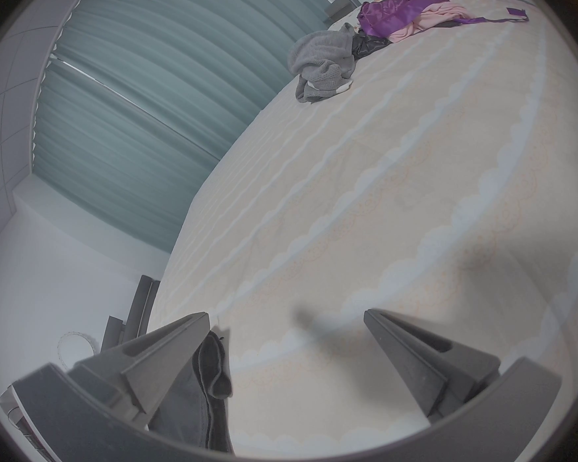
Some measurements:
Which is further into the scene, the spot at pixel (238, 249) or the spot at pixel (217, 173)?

It would be the spot at pixel (217, 173).

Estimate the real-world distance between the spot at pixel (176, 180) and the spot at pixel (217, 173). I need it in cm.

Best guess: 100.7 centimetres.

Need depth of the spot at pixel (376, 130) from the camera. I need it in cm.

Around 15.0 centimetres.

